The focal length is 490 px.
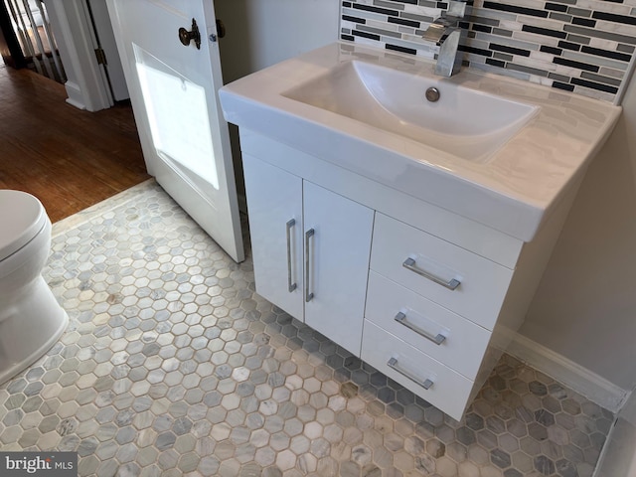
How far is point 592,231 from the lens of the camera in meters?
1.20

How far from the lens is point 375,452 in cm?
129

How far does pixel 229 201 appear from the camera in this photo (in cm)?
166

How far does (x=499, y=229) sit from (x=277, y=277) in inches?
29.6

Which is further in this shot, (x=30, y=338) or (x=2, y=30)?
(x=2, y=30)

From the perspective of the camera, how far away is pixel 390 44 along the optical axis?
1.30m

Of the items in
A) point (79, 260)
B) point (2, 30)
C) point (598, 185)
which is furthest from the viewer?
point (2, 30)

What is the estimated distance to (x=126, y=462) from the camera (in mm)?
1261

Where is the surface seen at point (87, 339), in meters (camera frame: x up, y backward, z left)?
(-0.32, -1.57, 0.74)

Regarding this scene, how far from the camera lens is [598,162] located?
112 cm

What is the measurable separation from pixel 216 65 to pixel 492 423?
50.4 inches

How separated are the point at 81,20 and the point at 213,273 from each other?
1.76 metres

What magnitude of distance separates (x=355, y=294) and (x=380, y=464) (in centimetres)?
45

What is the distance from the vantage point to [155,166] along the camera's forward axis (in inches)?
85.2

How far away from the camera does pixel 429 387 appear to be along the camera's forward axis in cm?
119

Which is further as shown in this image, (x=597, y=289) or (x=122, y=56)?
(x=122, y=56)

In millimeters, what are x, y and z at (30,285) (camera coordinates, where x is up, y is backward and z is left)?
(-137, -1413, 833)

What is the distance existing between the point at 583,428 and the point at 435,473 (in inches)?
17.7

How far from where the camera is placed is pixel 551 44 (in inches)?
42.0

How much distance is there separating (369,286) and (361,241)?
13 cm

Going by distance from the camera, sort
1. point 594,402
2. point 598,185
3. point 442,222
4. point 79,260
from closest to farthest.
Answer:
point 442,222
point 598,185
point 594,402
point 79,260

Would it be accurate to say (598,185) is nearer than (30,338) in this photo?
Yes

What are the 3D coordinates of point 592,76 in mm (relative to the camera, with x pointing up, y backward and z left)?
(347, -1043, -587)
